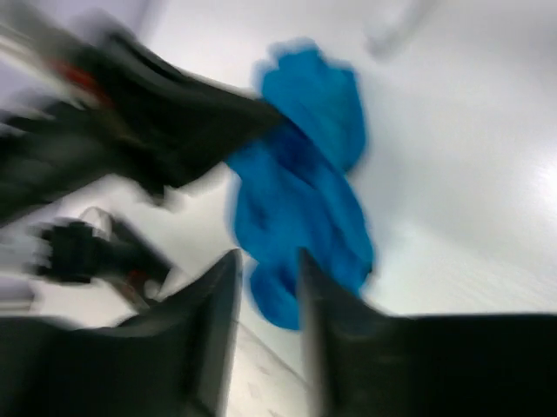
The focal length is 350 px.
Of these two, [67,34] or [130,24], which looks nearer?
[67,34]

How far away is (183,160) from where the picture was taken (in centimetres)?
21.6

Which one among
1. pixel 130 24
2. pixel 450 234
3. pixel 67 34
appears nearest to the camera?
pixel 67 34

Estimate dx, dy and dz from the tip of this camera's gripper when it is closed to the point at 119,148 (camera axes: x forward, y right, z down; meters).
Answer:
(0.043, -0.085, -0.055)

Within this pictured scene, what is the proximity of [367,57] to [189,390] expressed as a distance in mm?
371

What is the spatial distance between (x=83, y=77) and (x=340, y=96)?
0.640ft

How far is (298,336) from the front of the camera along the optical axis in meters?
0.36

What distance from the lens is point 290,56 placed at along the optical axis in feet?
0.95

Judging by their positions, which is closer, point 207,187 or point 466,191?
point 466,191

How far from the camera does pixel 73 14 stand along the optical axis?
59.5 cm

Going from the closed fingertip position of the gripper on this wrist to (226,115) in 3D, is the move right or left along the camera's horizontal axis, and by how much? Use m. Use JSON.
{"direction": "left", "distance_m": 0.028}

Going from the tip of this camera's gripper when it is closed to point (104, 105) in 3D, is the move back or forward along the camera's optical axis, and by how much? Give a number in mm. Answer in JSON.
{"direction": "forward", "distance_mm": 25}

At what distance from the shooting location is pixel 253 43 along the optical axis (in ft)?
1.51

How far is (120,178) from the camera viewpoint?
0.21m

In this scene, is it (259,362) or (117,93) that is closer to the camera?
(117,93)

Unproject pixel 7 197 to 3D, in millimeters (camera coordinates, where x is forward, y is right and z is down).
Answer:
(198, -158, -8)

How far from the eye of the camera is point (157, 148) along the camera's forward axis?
202mm

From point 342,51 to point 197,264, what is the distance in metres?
0.32

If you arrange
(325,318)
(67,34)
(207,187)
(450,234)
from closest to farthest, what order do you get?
(325,318)
(67,34)
(450,234)
(207,187)

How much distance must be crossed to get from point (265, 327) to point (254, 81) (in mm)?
307

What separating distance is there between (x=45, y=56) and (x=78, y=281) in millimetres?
377

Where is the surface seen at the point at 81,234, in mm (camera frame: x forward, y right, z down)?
(449, -262, 30)

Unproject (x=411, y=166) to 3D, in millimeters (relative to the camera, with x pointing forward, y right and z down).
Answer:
(319, 122, -42)

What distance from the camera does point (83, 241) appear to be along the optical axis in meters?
0.45

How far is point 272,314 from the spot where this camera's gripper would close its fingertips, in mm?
198

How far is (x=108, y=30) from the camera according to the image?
18.5 centimetres

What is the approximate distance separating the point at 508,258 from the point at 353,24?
28.4 centimetres
